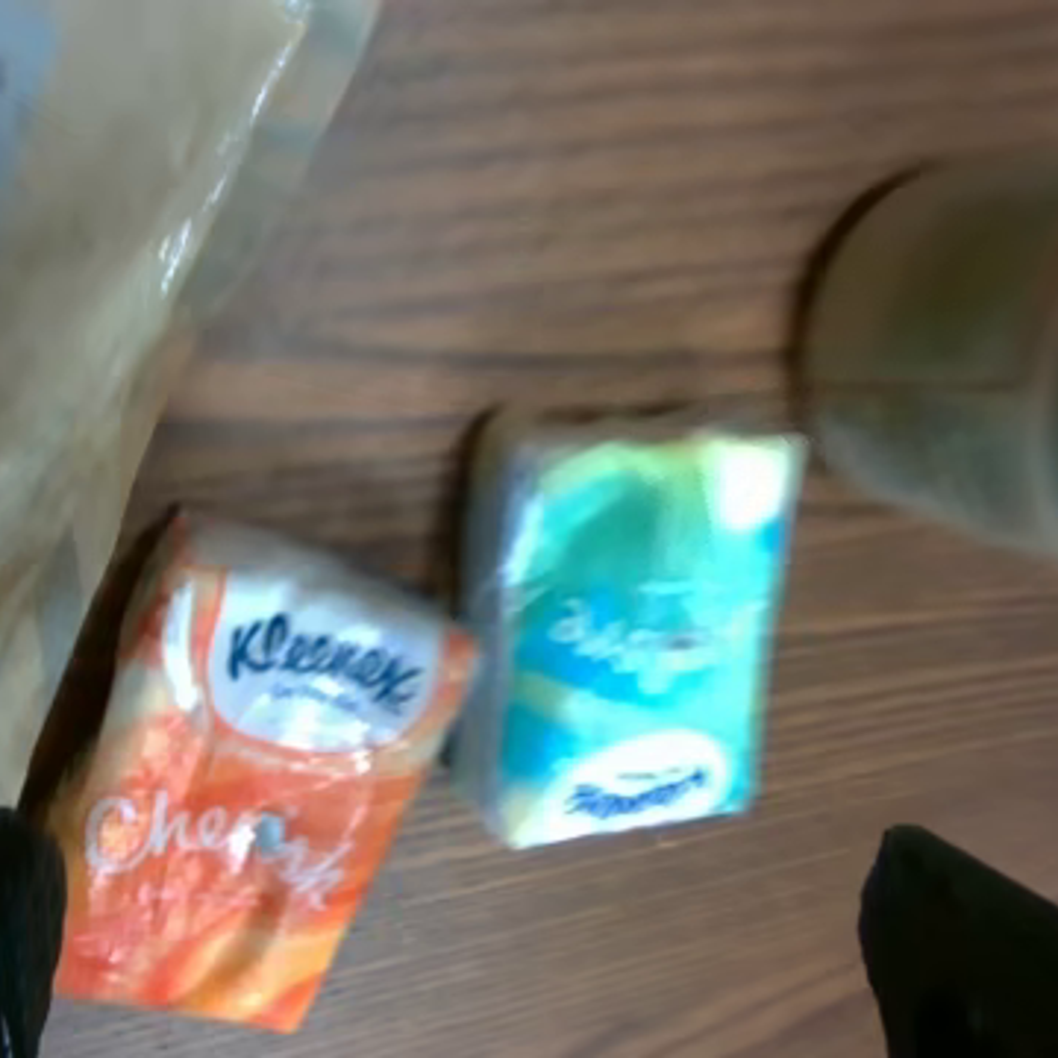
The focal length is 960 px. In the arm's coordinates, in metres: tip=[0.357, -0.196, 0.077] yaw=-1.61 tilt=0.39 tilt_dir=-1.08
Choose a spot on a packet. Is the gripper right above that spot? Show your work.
Packet: at (295, 674)
Where the gripper would land: (333, 675)
Error right in the picture ≈ -0.006 m
Error up in the picture ≈ 0.002 m
Picture right, in the arm's axes = (cos(yaw), sin(yaw)) = (cos(-1.61), sin(-1.61)) = (-0.039, -0.999)
Picture up, in the arm's axes = (-sin(yaw), cos(yaw)) = (0.999, -0.039)
Move = error right × picture right + error up × picture up = -0.006 × (-0.039, -0.999) + 0.002 × (0.999, -0.039) = (0.002, 0.006) m
Target = tip + move = (0.357, -0.196) + (0.002, 0.006) = (0.359, -0.190) m
Distance to move = √(0.002² + 0.006²) = 0.006 m
Lined up (within 0.02 m)? 0.006 < 0.02, so yes
